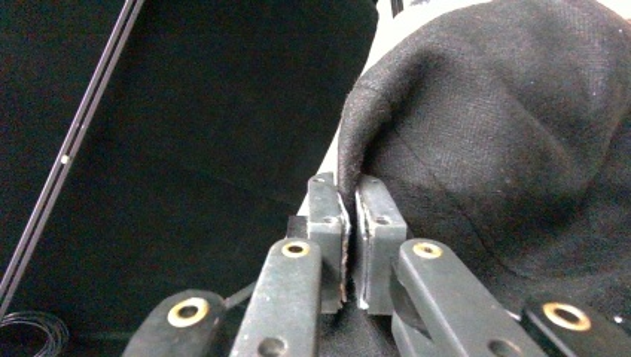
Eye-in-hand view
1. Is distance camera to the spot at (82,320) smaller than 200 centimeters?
Yes
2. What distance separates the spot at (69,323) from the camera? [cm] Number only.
115.0
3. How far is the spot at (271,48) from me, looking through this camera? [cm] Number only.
118.0
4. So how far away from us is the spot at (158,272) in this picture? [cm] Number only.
124.9
